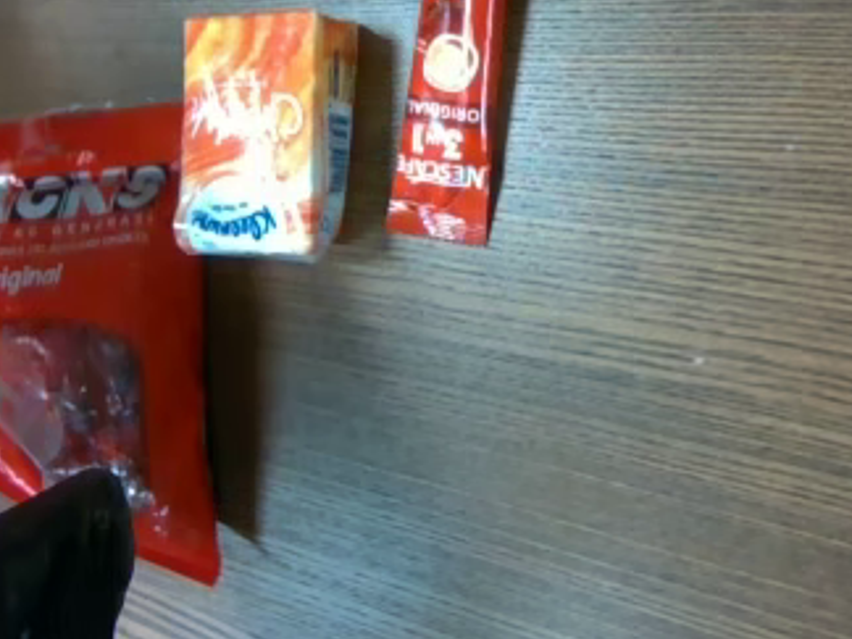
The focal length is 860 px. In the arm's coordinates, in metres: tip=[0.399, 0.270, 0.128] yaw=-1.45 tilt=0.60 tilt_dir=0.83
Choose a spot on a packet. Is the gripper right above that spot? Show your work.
Packet: at (61, 277)
Spot straight below the gripper: (761, 344)
Offset right in the picture ≈ -0.218 m
Offset up in the picture ≈ 0.013 m
Picture right, in the arm's axes = (cos(yaw), sin(yaw)) = (cos(-1.45), sin(-1.45)) = (0.121, -0.993)
Picture up, in the arm's axes = (-sin(yaw), cos(yaw)) = (0.993, 0.121)
Move = offset right × picture right + offset up × picture up = -0.218 × (0.121, -0.993) + 0.013 × (0.993, 0.121) = (-0.013, 0.218) m
Target = tip + move = (0.399, 0.270) + (-0.013, 0.218) = (0.386, 0.488) m
Distance to move = √((-0.013)² + 0.218²) = 0.218 m
Lined up (within 0.02 m)? 0.218 ≥ 0.02, so no
